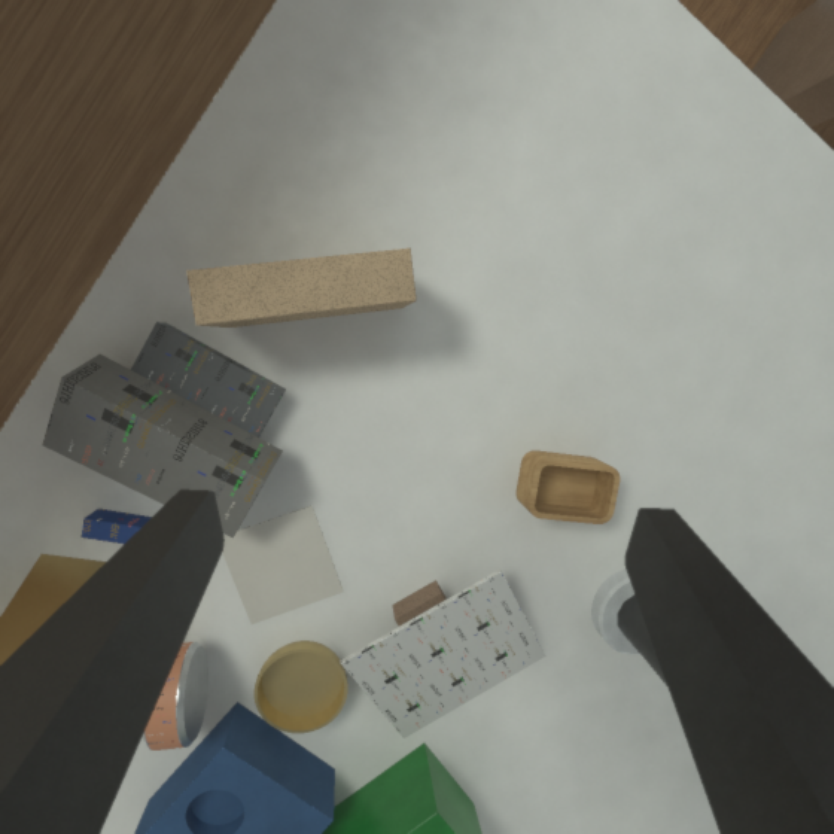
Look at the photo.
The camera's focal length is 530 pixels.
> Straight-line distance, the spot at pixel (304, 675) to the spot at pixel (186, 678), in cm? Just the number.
12.0
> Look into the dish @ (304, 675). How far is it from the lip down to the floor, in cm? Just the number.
1.7
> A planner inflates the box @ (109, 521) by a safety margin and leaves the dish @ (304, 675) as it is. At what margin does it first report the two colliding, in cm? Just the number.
15.9
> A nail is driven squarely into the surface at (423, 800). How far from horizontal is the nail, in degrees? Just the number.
0
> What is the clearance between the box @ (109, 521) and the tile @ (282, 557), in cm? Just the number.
5.5
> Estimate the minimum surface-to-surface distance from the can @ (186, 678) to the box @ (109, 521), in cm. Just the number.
9.3
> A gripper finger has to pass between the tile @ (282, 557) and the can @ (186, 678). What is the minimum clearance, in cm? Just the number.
4.6
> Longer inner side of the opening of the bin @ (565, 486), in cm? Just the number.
7.4
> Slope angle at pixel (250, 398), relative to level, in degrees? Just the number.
0
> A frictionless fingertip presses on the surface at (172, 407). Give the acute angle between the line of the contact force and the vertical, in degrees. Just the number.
67
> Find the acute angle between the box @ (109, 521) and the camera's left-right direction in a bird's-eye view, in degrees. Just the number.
12
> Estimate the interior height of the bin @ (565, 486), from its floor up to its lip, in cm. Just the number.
3.5
